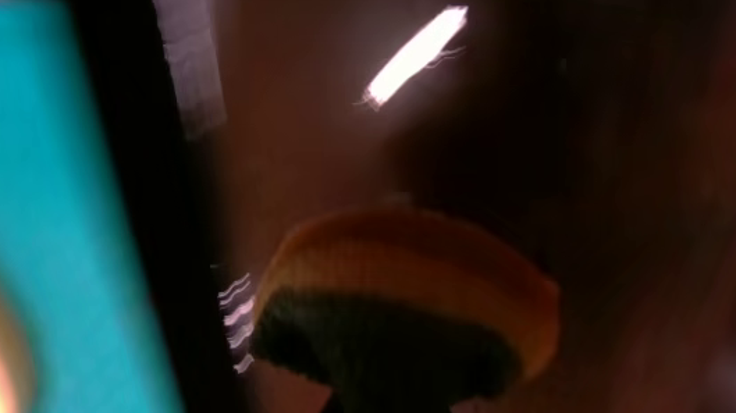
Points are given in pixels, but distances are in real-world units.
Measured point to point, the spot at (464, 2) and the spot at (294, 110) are 5.3 cm apart.
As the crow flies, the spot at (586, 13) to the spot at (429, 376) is 8.7 cm.
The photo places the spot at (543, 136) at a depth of 11.4 cm.
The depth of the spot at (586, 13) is 10.1 cm.
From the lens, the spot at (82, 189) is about 16.1 cm away.
